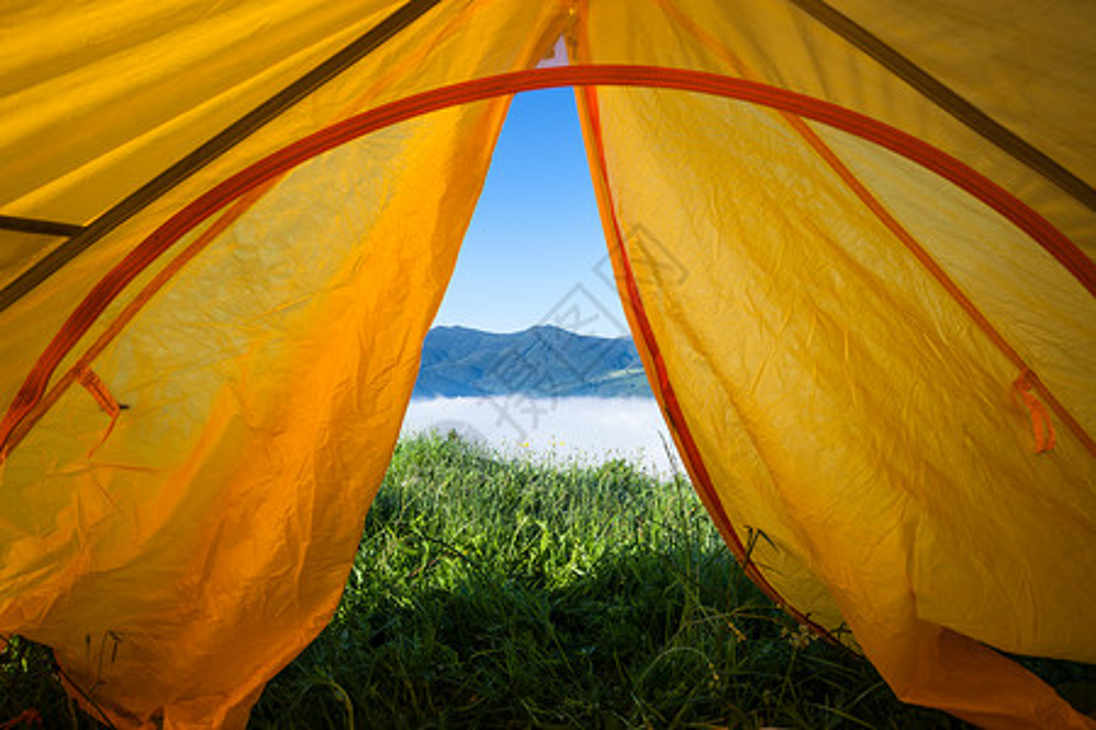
How much distance lies between point column 968, row 388 and the orange fabric loop located at column 103, row 402, point to point? Report lengths in m. Roughly is fine. Tell me briefly.
I'd say 1.2 metres.
Report the depth value at the orange trim on tent located at column 673, row 405. Report lengths in m. Roughly is fine. Tell me briefly.
Depth: 1.6 metres.
Give me the range from the camera to the orange fabric loop located at column 103, row 402. Report lengths in m. Roughly is fine. Tell me briefly.
The camera is 1.2 metres from the orange fabric loop located at column 103, row 402.
What depth would a depth sensor at the camera report for point column 1067, row 13? Report lengths in m. Roughly is fine. Tell me briefly.
Looks like 0.9 metres.
Depth to point column 809, row 327, please. Report lengths in m. Roughly is fine. Tell me briefly.
It's 1.3 metres away.
